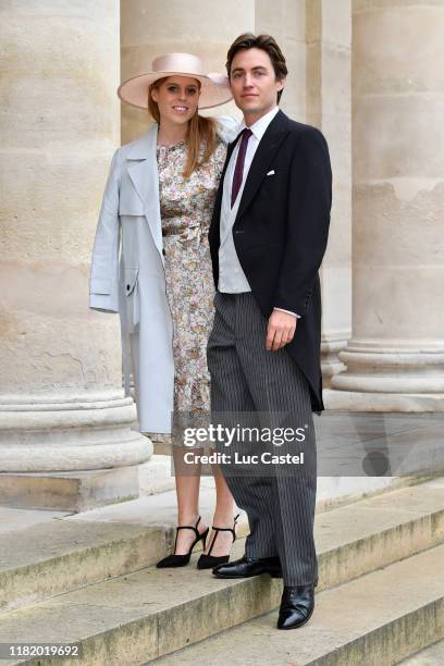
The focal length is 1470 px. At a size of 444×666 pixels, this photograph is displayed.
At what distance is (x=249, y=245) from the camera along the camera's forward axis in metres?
5.90

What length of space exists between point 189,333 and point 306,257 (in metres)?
0.80

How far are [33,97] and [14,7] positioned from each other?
0.48m

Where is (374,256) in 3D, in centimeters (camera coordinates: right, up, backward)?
(133, 67, -1281)

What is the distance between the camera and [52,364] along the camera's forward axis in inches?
303

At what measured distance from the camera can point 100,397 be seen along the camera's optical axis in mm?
7812

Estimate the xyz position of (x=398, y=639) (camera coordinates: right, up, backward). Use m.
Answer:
(0.78, -1.34, -6.46)

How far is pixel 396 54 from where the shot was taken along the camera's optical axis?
12.7m

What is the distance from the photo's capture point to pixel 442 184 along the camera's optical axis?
1262 cm

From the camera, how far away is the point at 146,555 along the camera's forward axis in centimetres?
654

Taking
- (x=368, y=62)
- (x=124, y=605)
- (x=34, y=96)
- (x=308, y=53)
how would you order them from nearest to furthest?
(x=124, y=605) → (x=34, y=96) → (x=368, y=62) → (x=308, y=53)

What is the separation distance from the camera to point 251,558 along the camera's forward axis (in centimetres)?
621

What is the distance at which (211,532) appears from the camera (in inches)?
253

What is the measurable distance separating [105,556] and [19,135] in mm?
2453

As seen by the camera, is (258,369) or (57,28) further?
(57,28)

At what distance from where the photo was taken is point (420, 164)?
12609 mm

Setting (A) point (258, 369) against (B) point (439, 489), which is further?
(B) point (439, 489)

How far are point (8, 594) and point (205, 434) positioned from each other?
1.10 m

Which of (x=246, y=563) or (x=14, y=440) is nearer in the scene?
(x=246, y=563)

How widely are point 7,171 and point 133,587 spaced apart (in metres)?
2.52

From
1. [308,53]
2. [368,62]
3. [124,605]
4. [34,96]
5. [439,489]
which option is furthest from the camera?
[308,53]

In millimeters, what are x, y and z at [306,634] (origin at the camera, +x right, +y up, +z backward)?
(342, -1226, -5977)

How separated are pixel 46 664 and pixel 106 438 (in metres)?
2.75
